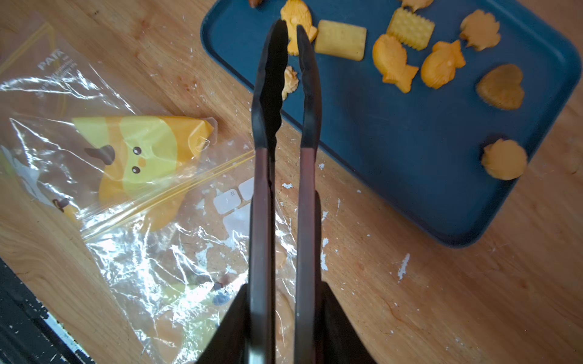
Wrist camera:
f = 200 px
How far does the blue tray at (410, 140) lie from the point of view of this shot in centimeters? No need to be exact. Digits only.
23
Is the blue tray at (410, 140) right of the gripper or left of it?
right
